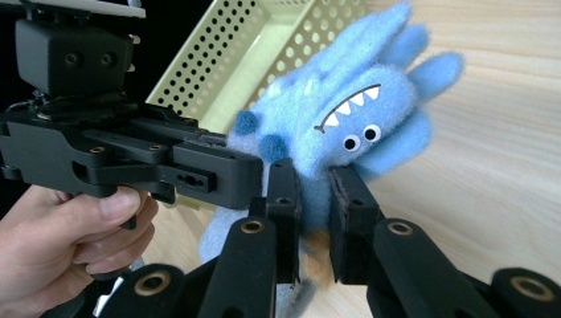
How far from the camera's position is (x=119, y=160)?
0.13 m

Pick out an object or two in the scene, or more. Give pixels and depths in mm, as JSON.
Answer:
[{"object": "basket", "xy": [265, 45], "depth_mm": 428}, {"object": "glove", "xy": [351, 126], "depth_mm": 88}]

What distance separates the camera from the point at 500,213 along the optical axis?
0.18 meters

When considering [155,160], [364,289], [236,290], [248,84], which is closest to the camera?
[236,290]

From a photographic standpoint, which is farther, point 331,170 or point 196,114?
point 196,114

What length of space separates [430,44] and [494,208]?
15.7 centimetres

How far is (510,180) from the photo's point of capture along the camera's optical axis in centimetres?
18.2

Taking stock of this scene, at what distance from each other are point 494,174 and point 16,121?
0.27 metres

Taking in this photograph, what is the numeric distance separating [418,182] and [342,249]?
16.6 cm

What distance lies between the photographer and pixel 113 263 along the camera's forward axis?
0.582 ft

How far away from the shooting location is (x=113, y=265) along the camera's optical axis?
0.18 m

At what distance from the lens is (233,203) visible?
103 millimetres

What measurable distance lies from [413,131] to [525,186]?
0.14 metres

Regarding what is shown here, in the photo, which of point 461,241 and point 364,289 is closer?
point 461,241

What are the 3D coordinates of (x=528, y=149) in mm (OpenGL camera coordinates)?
(159, 6, -183)

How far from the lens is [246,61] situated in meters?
0.44

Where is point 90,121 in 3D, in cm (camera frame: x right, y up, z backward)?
(-9.7, 1.9, -14.7)

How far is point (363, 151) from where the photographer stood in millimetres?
93
